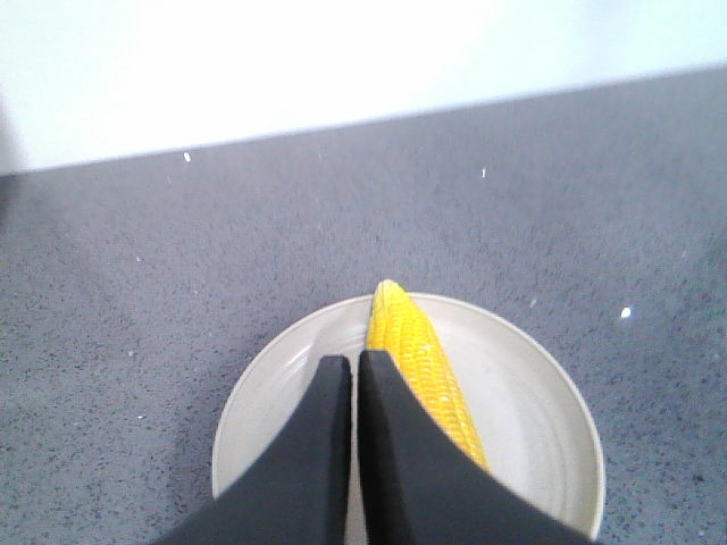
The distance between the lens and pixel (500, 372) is 33.9 cm.
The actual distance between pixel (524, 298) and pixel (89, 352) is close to 30.4 cm.
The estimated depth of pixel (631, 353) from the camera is 35.4 cm.
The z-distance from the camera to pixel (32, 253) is 47.5 cm.
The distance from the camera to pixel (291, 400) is 34.2 cm.
